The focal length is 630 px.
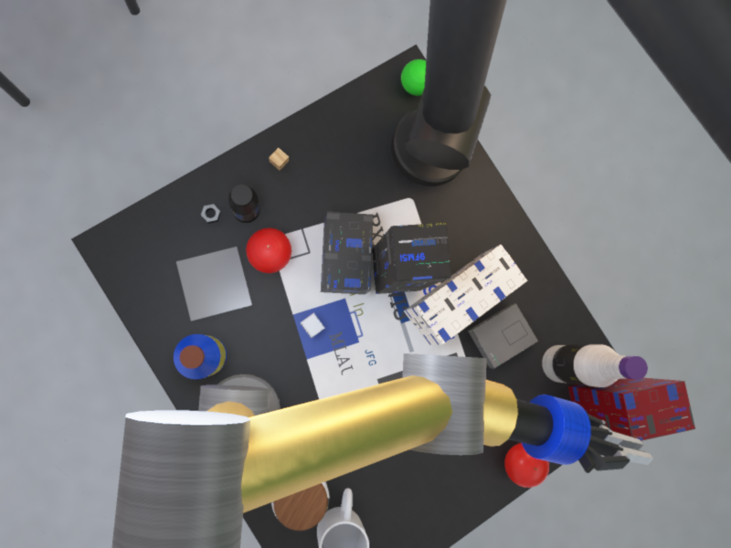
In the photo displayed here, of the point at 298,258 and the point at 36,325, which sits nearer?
the point at 298,258

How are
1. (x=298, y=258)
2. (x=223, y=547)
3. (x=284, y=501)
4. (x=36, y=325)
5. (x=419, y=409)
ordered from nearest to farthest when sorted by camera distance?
(x=223, y=547) → (x=419, y=409) → (x=284, y=501) → (x=298, y=258) → (x=36, y=325)

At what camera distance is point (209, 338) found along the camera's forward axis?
2.843 feet

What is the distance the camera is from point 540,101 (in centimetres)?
182.1

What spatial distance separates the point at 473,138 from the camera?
2.931 feet

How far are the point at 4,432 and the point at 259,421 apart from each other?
1373 mm

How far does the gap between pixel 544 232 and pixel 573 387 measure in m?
0.84

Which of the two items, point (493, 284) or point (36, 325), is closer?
point (493, 284)

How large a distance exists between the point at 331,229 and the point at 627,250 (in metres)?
1.17

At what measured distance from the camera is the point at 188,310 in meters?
0.96

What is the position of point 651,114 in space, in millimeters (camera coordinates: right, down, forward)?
(841, -470, 1858)

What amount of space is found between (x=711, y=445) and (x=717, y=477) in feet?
0.29

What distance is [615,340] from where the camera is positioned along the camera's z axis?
5.784ft

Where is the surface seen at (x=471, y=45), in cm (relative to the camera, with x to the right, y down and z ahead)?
(10.9, -23.4, 64.6)

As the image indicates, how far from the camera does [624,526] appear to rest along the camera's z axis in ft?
5.59

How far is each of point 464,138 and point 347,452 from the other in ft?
1.72

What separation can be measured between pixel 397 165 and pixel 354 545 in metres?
0.59

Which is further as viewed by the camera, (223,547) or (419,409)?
(419,409)

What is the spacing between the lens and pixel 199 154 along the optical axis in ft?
5.53

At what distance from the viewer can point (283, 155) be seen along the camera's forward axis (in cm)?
99.3

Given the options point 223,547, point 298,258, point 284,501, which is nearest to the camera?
point 223,547

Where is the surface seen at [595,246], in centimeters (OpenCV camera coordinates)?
(65.2, -7.9, 178.9)

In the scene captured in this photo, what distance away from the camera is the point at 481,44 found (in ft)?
2.13
